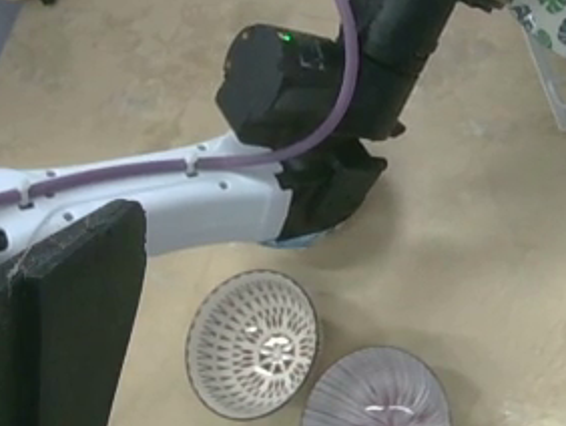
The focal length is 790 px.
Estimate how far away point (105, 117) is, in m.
0.85
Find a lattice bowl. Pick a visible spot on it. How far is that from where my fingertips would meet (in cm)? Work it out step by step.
Where the fingertips would meet: at (371, 215), depth: about 15.0 cm
Lattice bowl: at (253, 332), depth: about 62.7 cm
Forward = object depth - fingertip depth = 62.7 - 15.0 = 47.7 cm
Right of the fingertips: about -9.7 cm
Down from the fingertips: about 14.4 cm
Total distance = sqrt(forward^2 + right^2 + down^2) = sqrt(47.7^2 + (-9.7)^2 + 14.4^2) = 50.8 cm
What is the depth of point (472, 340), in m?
0.61
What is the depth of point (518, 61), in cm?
69.8
